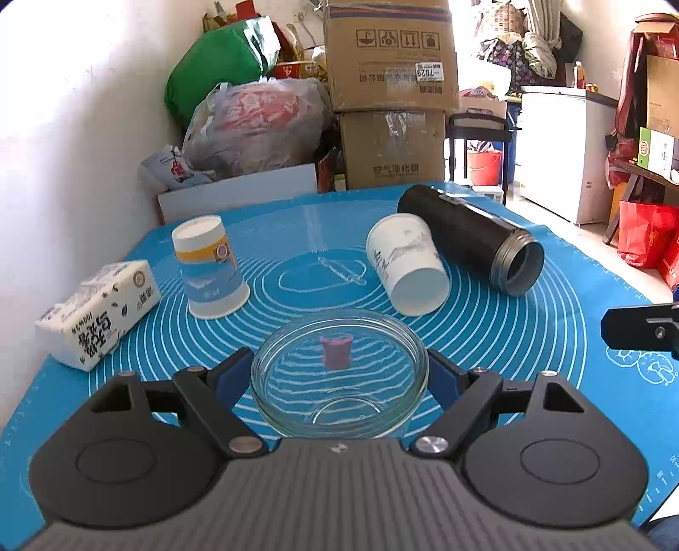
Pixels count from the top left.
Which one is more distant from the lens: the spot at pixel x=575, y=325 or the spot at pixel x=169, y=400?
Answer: My answer is the spot at pixel x=575, y=325.
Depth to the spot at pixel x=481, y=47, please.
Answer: The spot at pixel x=481, y=47 sits about 166.6 centimetres away.
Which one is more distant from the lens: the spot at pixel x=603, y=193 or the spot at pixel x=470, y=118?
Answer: The spot at pixel x=603, y=193 is farther.
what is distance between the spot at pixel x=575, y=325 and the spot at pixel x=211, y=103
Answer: I'd say 77.8 centimetres.
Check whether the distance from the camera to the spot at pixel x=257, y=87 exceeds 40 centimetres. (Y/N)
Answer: Y.
